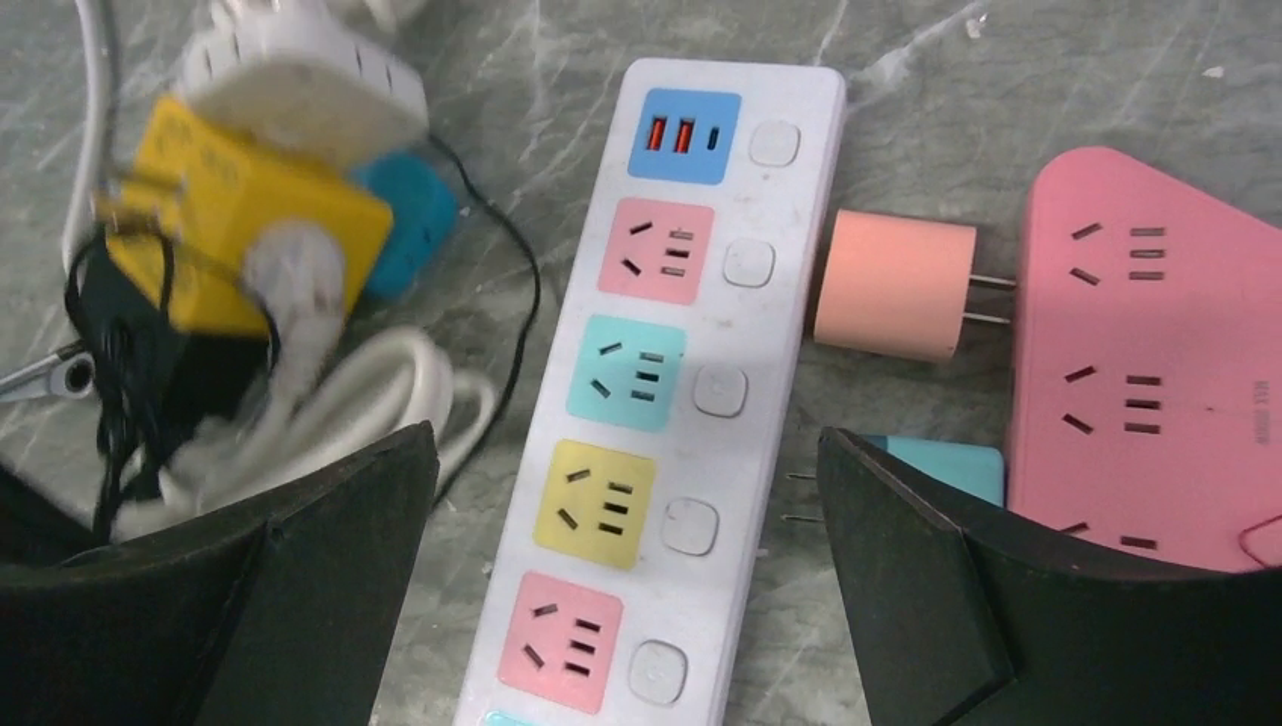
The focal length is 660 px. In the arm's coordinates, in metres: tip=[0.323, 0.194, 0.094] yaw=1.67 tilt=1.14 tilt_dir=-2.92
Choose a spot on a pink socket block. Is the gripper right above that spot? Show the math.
Pink socket block: at (563, 634)
Going straight down, the gripper lands at: (681, 465)
Error right in the image ≈ -0.037 m
Error up in the image ≈ -0.050 m
Image right, in the arm's axes = (cos(yaw), sin(yaw)) = (cos(1.67), sin(1.67)) = (-0.099, 0.995)
Image up, in the arm's axes = (-sin(yaw), cos(yaw)) = (-0.995, -0.099)
Move = error right × image right + error up × image up = -0.037 × (-0.099, 0.995) + (-0.050) × (-0.995, -0.099) = (0.053, -0.032) m
Goal = tip + move = (0.323, 0.194) + (0.053, -0.032) = (0.376, 0.162) m
Distance to move = √(0.053² + (-0.032)²) = 0.062 m
Lined up (within 0.02 m)? 0.062 ≥ 0.02, so no
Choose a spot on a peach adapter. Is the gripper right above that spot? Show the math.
Peach adapter: at (901, 280)
Going straight down, the gripper lands at: (681, 465)
Error right in the image ≈ 0.068 m
Error up in the image ≈ 0.053 m
Image right, in the arm's axes = (cos(yaw), sin(yaw)) = (cos(1.67), sin(1.67)) = (-0.099, 0.995)
Image up, in the arm's axes = (-sin(yaw), cos(yaw)) = (-0.995, -0.099)
Move = error right × image right + error up × image up = 0.068 × (-0.099, 0.995) + 0.053 × (-0.995, -0.099) = (-0.059, 0.062) m
Goal = tip + move = (0.323, 0.194) + (-0.059, 0.062) = (0.264, 0.256) m
Distance to move = √((-0.059)² + 0.062²) = 0.086 m
Lined up (within 0.02 m)? 0.086 ≥ 0.02, so no
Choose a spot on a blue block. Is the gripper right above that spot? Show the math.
Blue block: at (705, 109)
Going straight down, the gripper lands at: (681, 465)
Error right in the image ≈ 0.010 m
Error up in the image ≈ 0.120 m
Image right, in the arm's axes = (cos(yaw), sin(yaw)) = (cos(1.67), sin(1.67)) = (-0.099, 0.995)
Image up, in the arm's axes = (-sin(yaw), cos(yaw)) = (-0.995, -0.099)
Move = error right × image right + error up × image up = 0.010 × (-0.099, 0.995) + 0.120 × (-0.995, -0.099) = (-0.120, -0.002) m
Goal = tip + move = (0.323, 0.194) + (-0.120, -0.002) = (0.203, 0.192) m
Distance to move = √((-0.120)² + (-0.002)²) = 0.120 m
Lined up (within 0.02 m)? 0.120 ≥ 0.02, so no
